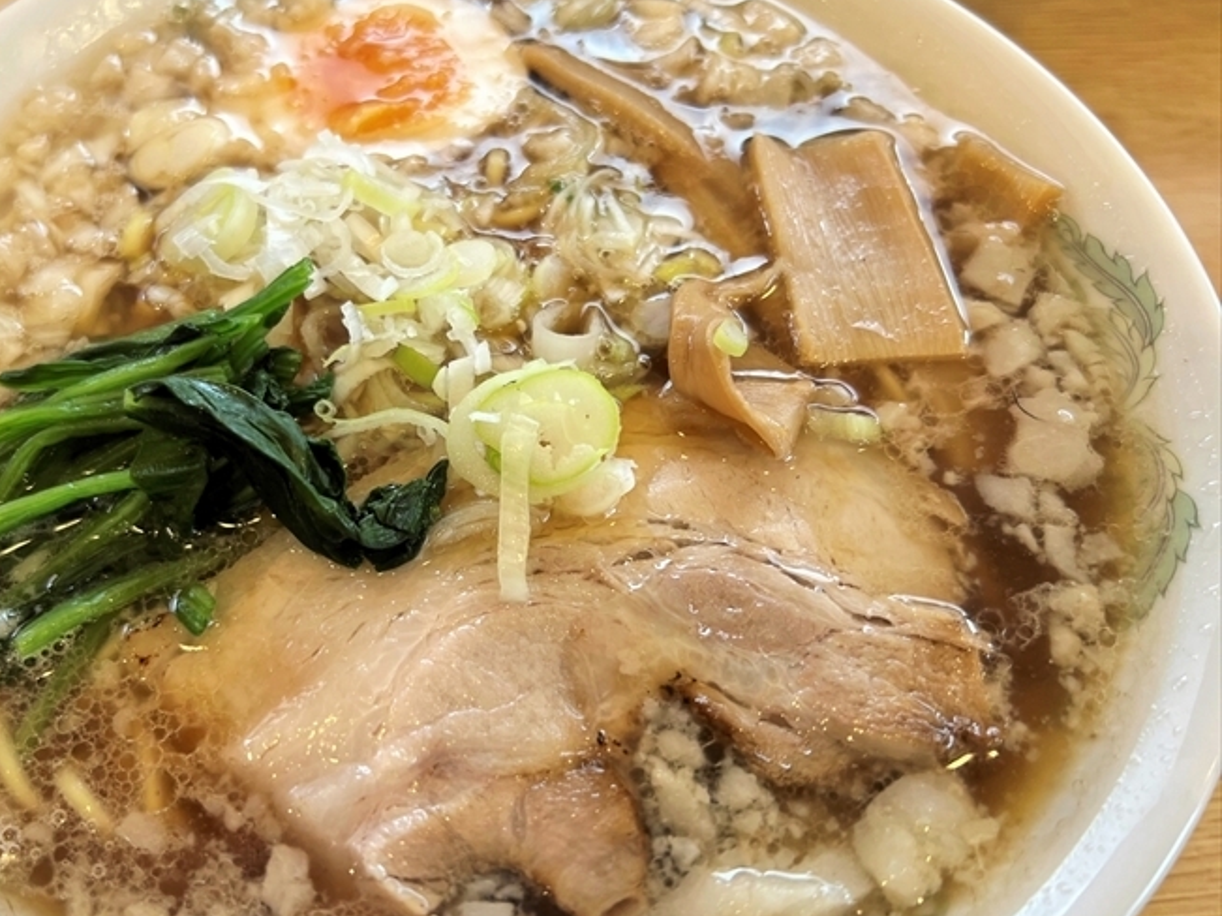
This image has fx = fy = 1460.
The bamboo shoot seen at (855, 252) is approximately 24 mm in width.
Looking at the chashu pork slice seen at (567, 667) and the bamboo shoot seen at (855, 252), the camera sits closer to the chashu pork slice.
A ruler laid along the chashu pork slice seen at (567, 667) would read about 103 mm.
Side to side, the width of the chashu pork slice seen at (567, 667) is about 68 mm.
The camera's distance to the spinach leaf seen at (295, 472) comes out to 198 mm.
